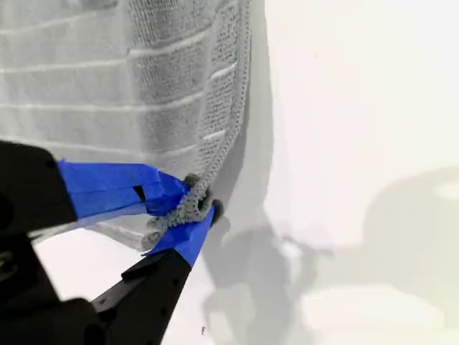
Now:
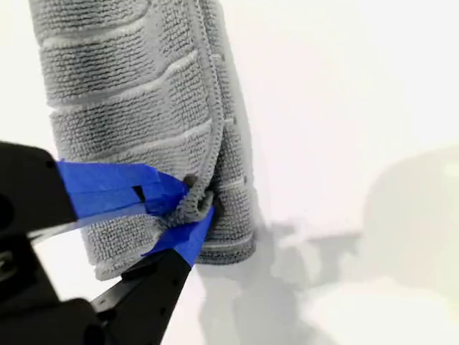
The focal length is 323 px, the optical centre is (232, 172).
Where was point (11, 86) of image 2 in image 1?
out of view
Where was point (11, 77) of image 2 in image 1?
out of view
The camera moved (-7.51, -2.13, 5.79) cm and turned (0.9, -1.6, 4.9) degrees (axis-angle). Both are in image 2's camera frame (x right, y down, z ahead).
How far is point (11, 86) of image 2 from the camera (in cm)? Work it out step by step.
Match in image 1: out of view, so can't triangulate
Depth ≈ 15.2 cm
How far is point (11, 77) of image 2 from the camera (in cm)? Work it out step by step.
Match in image 1: out of view, so can't triangulate
Depth ≈ 15.1 cm
